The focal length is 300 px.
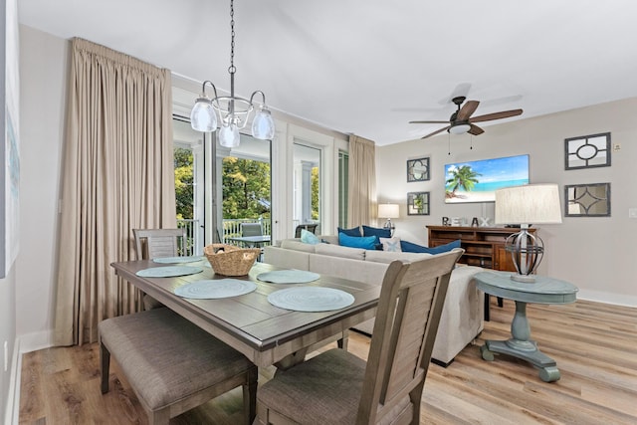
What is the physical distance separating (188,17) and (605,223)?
5.19m

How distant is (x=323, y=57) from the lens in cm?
281

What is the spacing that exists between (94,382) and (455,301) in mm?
2484

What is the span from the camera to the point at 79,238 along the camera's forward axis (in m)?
2.50

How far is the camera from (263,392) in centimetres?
108

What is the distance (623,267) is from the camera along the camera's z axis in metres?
3.68

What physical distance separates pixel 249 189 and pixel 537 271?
4447mm

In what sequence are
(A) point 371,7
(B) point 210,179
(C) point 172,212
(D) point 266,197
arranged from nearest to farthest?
1. (A) point 371,7
2. (C) point 172,212
3. (B) point 210,179
4. (D) point 266,197

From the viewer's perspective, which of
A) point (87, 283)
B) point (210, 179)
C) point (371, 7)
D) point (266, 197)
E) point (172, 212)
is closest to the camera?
point (371, 7)

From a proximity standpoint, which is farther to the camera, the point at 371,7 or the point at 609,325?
the point at 609,325

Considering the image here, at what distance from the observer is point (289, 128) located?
14.8 feet

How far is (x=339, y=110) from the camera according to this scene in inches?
168

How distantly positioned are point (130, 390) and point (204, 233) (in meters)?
2.04

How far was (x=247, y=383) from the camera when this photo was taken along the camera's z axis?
1.32m

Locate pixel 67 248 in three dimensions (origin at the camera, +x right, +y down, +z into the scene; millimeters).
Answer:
(-2075, 296, 2441)

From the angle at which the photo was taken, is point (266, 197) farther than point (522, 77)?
Yes

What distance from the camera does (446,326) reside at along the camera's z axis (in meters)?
2.10

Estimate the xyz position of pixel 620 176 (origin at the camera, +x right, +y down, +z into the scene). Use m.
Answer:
(3.79, -0.45, 3.71)

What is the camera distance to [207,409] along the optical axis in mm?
1642

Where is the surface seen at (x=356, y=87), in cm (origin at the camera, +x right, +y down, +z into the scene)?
(45, -147, 346)

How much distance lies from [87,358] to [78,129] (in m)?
1.84

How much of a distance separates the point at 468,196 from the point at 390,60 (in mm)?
2985

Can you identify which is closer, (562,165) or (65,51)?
(65,51)
